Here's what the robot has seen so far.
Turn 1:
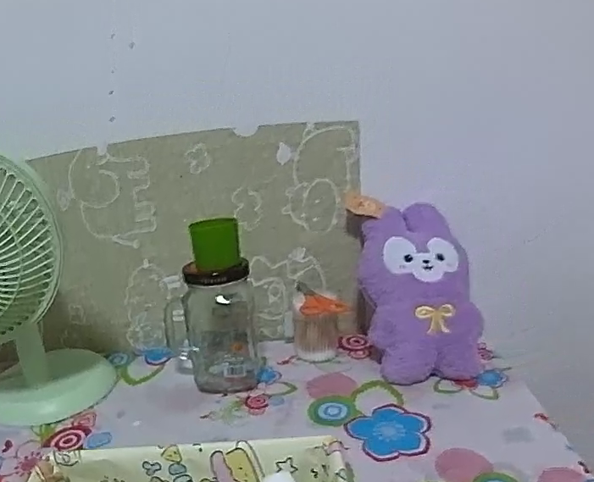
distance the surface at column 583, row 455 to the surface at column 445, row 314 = 50.8 centimetres
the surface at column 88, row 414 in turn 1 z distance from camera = 51.9 centimetres
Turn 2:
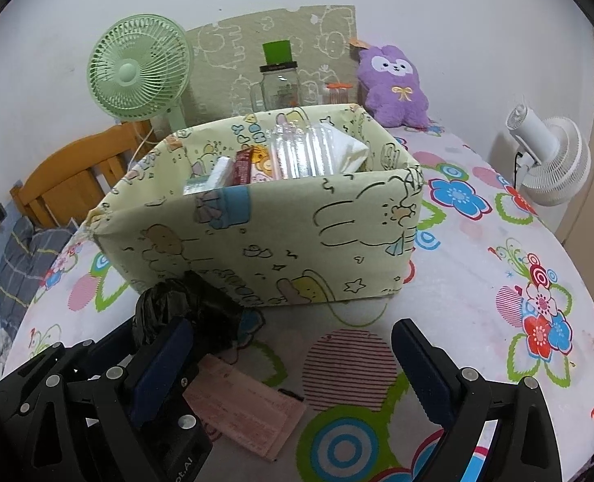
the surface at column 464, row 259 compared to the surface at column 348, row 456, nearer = The surface at column 348, row 456
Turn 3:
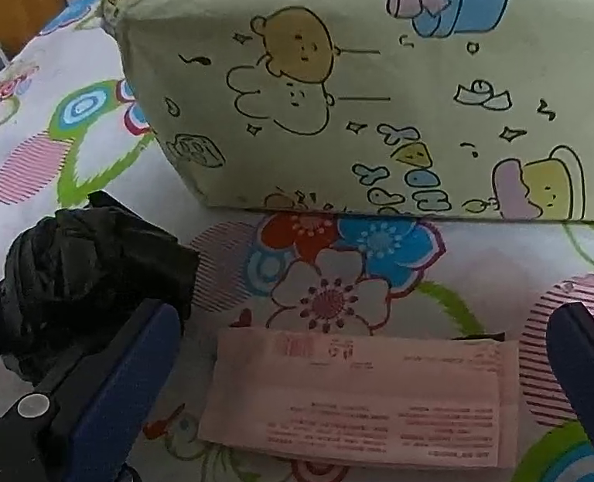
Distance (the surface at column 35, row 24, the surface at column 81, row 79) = 66.4 centimetres
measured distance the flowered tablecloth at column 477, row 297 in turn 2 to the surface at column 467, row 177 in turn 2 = 20.5 centimetres
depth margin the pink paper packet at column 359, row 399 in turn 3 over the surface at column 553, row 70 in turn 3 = 2.9 centimetres
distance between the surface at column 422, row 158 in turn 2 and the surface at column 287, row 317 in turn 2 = 30.2 centimetres
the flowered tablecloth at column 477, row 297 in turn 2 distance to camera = 15.2 centimetres
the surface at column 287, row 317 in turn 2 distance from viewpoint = 16.7 centimetres
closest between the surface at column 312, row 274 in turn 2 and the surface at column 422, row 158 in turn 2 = The surface at column 312, row 274 in turn 2
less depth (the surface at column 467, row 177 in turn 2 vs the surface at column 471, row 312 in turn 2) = The surface at column 471, row 312 in turn 2
